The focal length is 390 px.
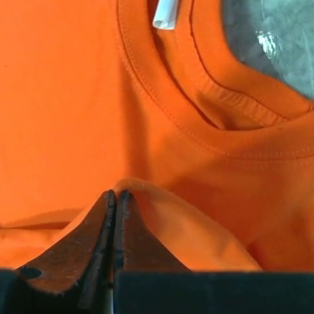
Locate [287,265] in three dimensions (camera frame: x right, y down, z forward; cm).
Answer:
(7.6, 6.4, 23.6)

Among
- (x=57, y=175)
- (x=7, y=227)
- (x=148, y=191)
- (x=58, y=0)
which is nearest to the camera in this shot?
(x=148, y=191)

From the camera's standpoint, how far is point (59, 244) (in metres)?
0.09

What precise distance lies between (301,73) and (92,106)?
14.6 centimetres

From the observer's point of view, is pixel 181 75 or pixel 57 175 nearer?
pixel 181 75

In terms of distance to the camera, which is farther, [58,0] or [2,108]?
[2,108]

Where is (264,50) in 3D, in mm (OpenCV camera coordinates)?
(59, -59, 219)

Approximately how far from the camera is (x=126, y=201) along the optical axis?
132 millimetres

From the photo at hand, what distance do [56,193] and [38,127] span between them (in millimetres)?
59

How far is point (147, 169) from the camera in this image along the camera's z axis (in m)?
0.27

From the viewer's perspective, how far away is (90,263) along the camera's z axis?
0.08 meters

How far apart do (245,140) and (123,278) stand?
20.0 centimetres

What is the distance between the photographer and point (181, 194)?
258 mm

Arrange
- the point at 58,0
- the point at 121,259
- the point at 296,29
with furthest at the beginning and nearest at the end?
the point at 58,0 > the point at 296,29 > the point at 121,259

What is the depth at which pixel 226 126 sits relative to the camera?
0.760 feet

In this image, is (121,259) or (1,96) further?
(1,96)

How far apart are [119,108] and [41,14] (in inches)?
3.88

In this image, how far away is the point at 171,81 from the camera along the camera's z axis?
0.25m

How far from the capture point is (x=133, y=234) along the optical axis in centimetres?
10.0

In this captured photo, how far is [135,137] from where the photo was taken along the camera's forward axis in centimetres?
27.2

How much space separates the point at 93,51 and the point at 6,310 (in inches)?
10.15

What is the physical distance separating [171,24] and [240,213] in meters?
0.12

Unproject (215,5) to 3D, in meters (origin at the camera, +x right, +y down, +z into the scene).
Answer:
(0.031, -0.080, 0.207)
